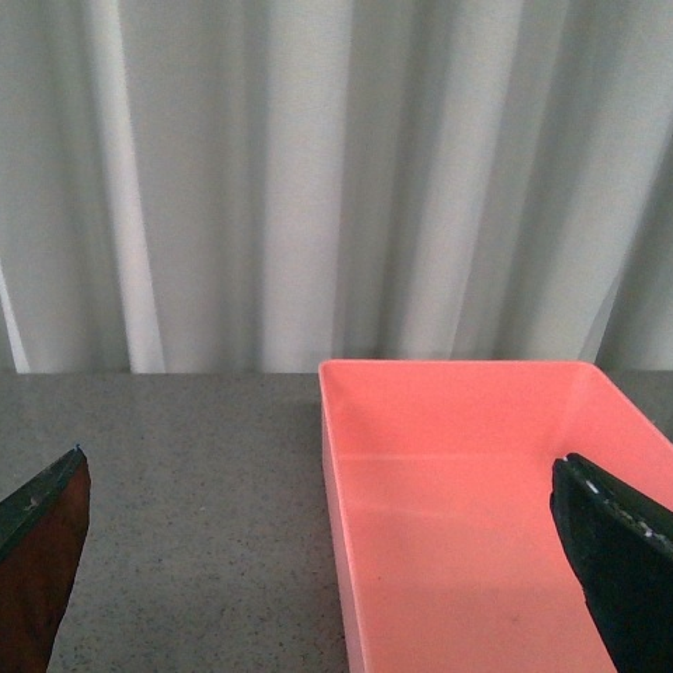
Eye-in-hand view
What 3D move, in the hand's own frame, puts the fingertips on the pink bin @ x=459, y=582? Right by 136 mm, down by 293 mm and forward by 194 mm
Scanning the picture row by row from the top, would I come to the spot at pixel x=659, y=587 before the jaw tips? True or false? False
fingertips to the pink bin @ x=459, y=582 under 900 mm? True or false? True
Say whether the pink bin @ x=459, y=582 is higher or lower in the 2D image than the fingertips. Lower
